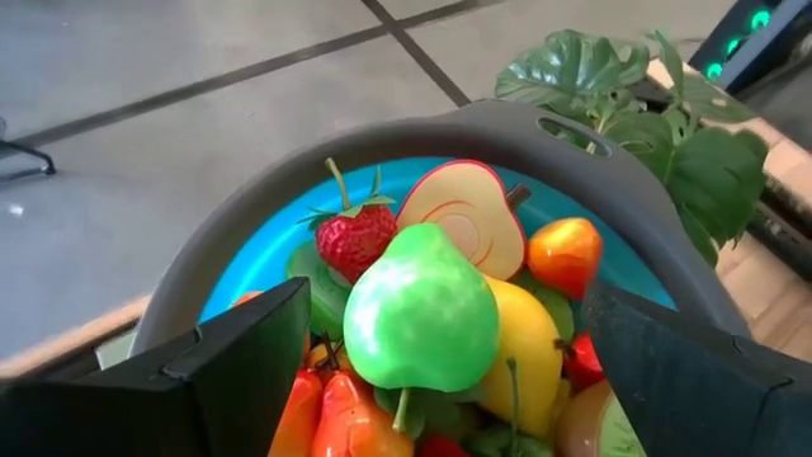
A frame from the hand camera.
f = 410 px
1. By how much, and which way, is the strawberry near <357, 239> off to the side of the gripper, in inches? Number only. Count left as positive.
1.1
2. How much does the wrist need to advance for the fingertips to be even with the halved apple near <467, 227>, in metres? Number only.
0.064
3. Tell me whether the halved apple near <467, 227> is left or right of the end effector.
right
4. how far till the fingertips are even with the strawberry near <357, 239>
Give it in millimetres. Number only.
44
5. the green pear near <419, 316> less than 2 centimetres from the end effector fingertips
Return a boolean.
True
